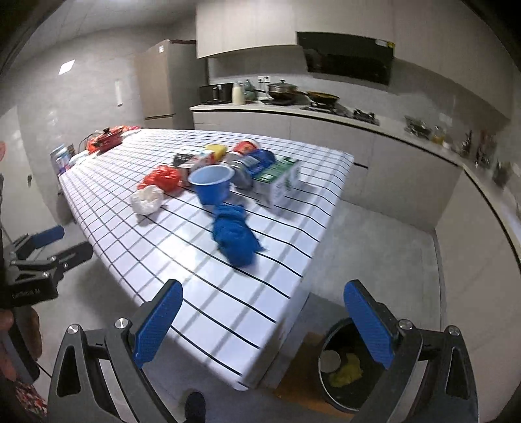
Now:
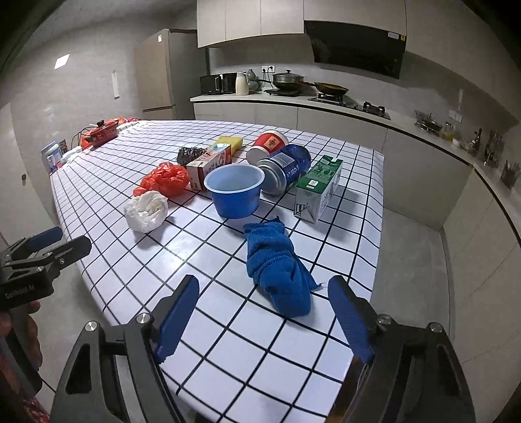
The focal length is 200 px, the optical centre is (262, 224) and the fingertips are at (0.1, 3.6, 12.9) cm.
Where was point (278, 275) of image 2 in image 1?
[227, 234]
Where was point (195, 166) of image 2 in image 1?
[184, 167]
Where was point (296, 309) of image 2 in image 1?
[240, 260]
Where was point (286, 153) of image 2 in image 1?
[253, 155]
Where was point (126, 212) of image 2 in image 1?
[131, 201]
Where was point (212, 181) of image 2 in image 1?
[194, 177]
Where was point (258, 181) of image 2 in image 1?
[227, 176]
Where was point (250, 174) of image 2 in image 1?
[221, 172]
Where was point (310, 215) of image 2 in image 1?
[266, 201]
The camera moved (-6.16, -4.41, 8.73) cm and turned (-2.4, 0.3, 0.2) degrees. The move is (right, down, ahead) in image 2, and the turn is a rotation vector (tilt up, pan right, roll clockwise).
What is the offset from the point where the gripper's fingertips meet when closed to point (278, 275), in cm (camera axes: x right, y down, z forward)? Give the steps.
Match in image 1: (227, 234)
Lens distortion: small
Without the rotation = (227, 234) rotated by (2.4, -0.3, -0.2) degrees = (226, 226)
Shift in x = 226 - 278 = -52 px
Pixels from centre = 226 - 262 = -36 px
Depth = (focal length × move right - pixels from centre × move ahead) / shift = (200 × (-6.16) - (-36) × 8.73) / (-52) = (-1232 - (-314.28)) / (-52) = -917.72 / (-52) = 17.6 cm
Right of the camera = (x - centre x) × depth / focal length = (278 - 262) × 17.6 / 200 = 1.4 cm
Down from the camera = (y - centre y) × depth / focal length = (275 - 224) × 17.6 / 200 = 4.5 cm
Offset = (right, down, depth) - fingertips = (1.4, 4.5, 17.6) - (0.1, 3.6, 12.9) = (1.3, 0.9, 4.7) cm
Is that point where the fingertips would close? no
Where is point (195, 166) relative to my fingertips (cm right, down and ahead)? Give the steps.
Match in image 1: (184, 167)
Lens distortion: too large to triangulate
Estimated depth ≈ 31.2 cm
Right of the camera ≈ -11.2 cm
Down from the camera ≈ -9.8 cm
Offset = (right, down, depth) - fingertips = (-11.2, -9.8, 31.2) - (0.1, 3.6, 12.9) = (-11.3, -13.4, 18.3) cm
Is that point where the fingertips would close? no
